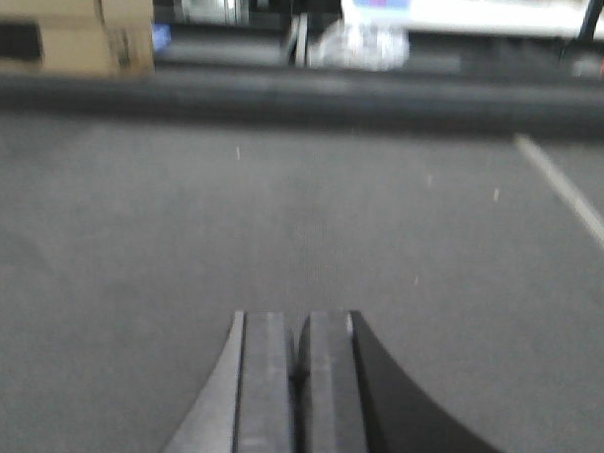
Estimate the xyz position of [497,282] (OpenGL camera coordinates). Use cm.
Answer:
(22.0, -6.3, -55.4)

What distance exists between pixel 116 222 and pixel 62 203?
8.8 centimetres

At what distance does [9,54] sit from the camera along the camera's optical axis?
32.66 inches

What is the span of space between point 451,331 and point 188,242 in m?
0.313

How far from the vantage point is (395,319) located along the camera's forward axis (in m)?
0.499

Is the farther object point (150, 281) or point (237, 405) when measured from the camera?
point (150, 281)

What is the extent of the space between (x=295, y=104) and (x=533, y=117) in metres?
0.415

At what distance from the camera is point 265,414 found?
0.276ft

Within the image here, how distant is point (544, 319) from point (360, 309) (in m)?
0.189

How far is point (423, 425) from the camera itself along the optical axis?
77 mm

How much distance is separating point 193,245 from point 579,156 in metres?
0.662

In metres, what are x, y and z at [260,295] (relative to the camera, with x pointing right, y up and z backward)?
(-0.045, -0.073, -0.517)

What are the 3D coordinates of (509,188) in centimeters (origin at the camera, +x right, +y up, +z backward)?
(30.8, 5.6, -72.8)

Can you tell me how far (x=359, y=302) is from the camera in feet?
1.693

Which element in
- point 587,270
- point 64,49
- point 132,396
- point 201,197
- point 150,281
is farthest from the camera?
point 64,49

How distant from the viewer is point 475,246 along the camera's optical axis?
0.607 metres

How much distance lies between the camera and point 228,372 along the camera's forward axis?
94 millimetres

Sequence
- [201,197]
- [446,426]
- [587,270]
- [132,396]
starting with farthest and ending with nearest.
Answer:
1. [201,197]
2. [587,270]
3. [132,396]
4. [446,426]

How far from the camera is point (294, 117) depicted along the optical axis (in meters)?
0.860

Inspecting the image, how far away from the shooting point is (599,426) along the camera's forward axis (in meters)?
0.412

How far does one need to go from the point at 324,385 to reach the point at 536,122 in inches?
35.21

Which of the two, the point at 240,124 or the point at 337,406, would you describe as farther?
the point at 240,124

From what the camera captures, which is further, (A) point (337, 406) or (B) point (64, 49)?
(B) point (64, 49)
